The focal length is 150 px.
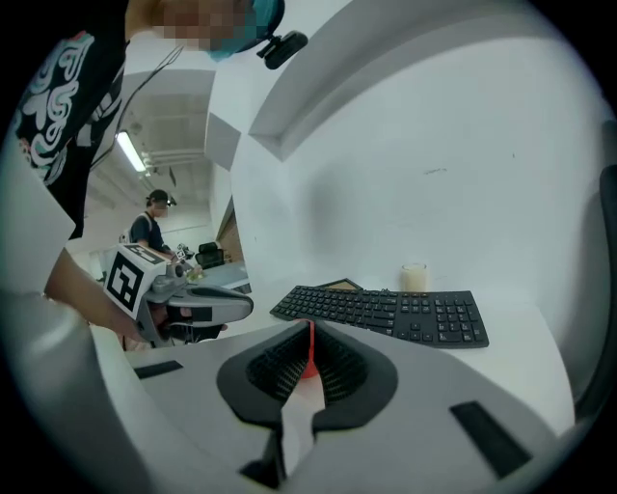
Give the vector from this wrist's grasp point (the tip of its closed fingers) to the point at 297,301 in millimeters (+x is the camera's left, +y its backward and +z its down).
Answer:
(31, -285, 95)

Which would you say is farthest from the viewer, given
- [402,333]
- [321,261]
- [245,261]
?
[245,261]

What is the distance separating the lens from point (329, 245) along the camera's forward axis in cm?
55.2

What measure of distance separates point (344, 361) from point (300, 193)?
64.2cm

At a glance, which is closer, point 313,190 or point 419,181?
point 419,181

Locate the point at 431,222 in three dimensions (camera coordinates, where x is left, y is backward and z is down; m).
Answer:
(-0.270, -0.271, -0.059)

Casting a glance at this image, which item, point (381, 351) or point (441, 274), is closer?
point (381, 351)

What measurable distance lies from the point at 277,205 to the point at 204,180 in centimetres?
408.5

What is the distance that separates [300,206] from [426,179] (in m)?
0.499

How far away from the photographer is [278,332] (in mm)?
84

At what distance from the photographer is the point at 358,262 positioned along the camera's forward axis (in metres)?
0.462

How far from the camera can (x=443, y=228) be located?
0.252 meters

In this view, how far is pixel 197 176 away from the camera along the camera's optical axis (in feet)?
9.598

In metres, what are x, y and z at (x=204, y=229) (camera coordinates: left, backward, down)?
(3.609, -4.291, -0.658)

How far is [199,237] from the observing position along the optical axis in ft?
13.762

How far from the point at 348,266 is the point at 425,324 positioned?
0.316 meters

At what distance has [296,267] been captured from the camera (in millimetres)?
741

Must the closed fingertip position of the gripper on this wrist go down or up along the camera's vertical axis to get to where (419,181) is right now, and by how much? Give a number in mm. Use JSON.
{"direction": "up", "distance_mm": 205}

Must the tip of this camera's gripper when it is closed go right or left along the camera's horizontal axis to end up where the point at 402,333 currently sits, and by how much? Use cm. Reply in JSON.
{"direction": "right", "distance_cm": 16.2}

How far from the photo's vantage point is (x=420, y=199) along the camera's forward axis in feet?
0.914

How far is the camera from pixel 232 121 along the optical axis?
0.537 m

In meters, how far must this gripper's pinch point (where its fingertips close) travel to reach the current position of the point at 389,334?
0.201

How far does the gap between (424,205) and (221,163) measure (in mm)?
1165

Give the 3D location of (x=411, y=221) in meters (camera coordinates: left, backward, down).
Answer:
(-0.240, -0.308, -0.065)

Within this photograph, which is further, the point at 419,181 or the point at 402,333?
the point at 419,181

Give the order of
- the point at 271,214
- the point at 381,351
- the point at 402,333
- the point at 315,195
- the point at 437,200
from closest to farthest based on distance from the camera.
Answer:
the point at 381,351 → the point at 402,333 → the point at 437,200 → the point at 315,195 → the point at 271,214

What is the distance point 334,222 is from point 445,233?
34.0 cm
